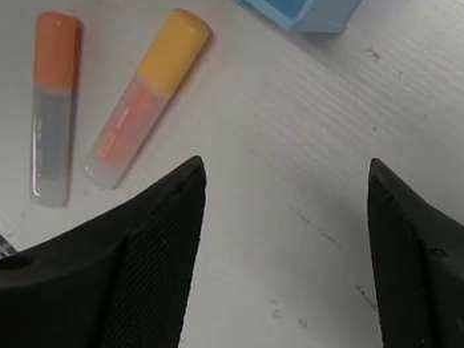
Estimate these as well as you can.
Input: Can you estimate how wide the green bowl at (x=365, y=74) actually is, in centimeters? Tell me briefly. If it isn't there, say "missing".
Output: missing
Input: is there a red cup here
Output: no
